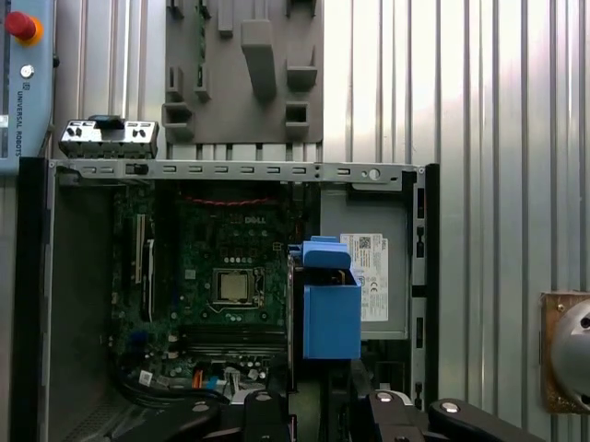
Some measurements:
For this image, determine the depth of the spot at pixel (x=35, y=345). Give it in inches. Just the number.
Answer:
11.9
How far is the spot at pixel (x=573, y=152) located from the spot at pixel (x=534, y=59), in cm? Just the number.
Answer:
13.8
